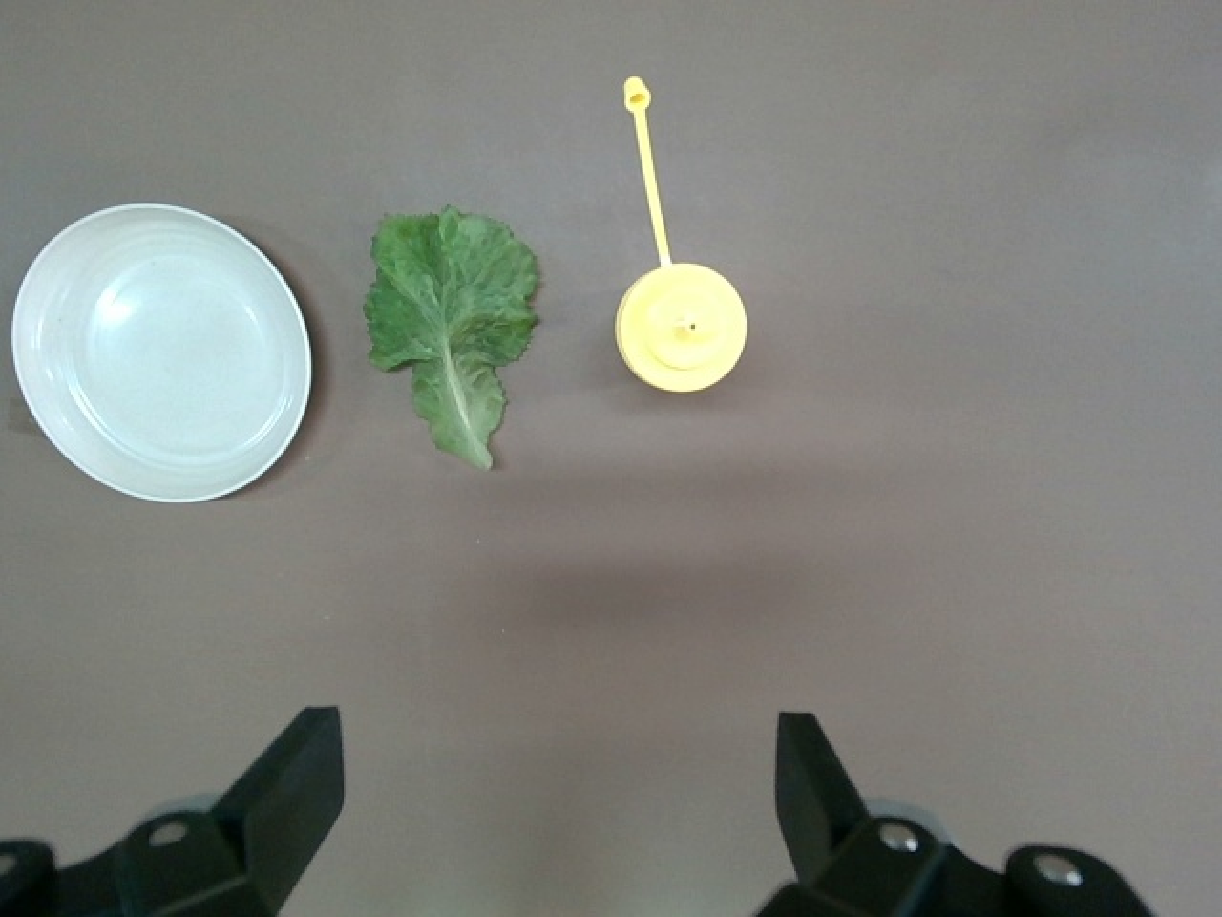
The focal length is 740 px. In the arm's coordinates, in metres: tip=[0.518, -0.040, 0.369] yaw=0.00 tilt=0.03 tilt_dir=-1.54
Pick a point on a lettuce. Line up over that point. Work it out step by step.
Lettuce: at (455, 321)
Spot straight below the gripper: (595, 471)
Gap right in the image ≈ -0.092 m
Gap up in the image ≈ 0.106 m
Image right, in the arm's axes = (cos(yaw), sin(yaw)) = (cos(0.00), sin(0.00)) = (1.000, 0.000)
Image up, in the arm's axes = (-sin(yaw), cos(yaw)) = (0.000, 1.000)
Move = gap right · image right + gap up · image up = -0.092 · (1.000, 0.000) + 0.106 · (0.000, 1.000) = (-0.092, 0.106) m
Goal = tip + move = (0.518, -0.040) + (-0.092, 0.106) = (0.426, 0.066) m
Distance to move = √((-0.092)² + 0.106²) = 0.140 m
Already lined up (within 0.02 m)? 0.140 ≥ 0.02, so no
